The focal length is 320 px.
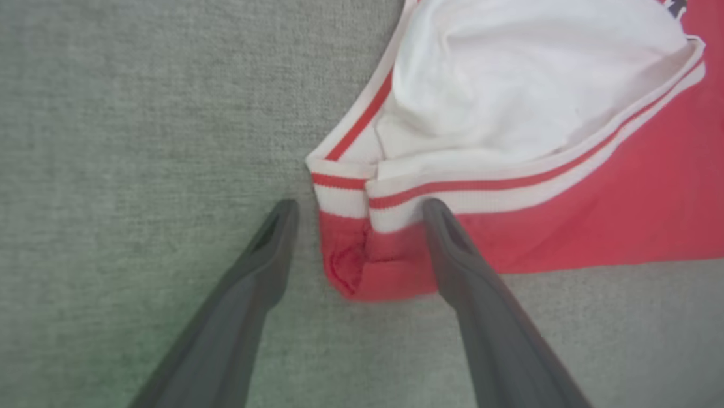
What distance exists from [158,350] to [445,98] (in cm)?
11.7

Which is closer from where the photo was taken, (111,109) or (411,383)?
(111,109)

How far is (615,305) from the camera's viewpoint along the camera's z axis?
0.521 ft

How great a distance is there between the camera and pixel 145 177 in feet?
0.301

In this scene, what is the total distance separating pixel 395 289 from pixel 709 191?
0.685 feet

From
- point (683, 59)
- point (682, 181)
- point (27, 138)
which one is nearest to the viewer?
point (27, 138)

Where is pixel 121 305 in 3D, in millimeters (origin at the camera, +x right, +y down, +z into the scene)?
(-67, 28, 91)

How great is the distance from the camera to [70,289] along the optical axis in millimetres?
87

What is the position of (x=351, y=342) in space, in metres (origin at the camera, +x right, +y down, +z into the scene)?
(-0.004, 0.047, 0.112)

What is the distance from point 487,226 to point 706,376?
0.204 metres

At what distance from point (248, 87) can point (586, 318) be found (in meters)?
0.179

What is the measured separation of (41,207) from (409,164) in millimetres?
106

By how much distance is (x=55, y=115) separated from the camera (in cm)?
8.6

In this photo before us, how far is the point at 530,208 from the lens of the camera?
0.412 ft

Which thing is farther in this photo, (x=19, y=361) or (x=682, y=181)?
(x=682, y=181)

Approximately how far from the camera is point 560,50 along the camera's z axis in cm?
12.6

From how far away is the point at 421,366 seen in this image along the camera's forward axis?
123 millimetres

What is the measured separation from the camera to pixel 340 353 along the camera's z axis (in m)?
0.111

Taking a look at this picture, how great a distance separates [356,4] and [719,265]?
0.263 meters

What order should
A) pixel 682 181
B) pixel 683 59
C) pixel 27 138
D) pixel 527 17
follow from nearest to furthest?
pixel 27 138
pixel 527 17
pixel 683 59
pixel 682 181

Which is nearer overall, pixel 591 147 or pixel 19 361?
pixel 19 361

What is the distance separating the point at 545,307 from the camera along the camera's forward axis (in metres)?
0.145

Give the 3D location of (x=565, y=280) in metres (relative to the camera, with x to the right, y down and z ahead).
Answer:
(0.094, 0.036, 0.148)
